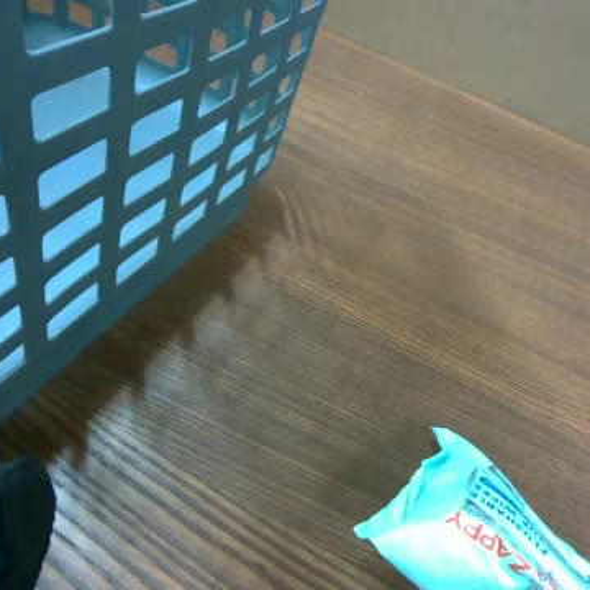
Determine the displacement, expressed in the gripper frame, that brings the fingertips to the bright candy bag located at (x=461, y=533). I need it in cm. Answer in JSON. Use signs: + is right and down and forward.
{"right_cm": 4.8, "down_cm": 8.8, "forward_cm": 6.3}
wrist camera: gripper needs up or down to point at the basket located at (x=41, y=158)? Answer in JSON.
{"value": "up"}
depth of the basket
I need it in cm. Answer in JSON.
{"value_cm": 13.6}
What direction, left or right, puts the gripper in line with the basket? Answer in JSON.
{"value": "left"}
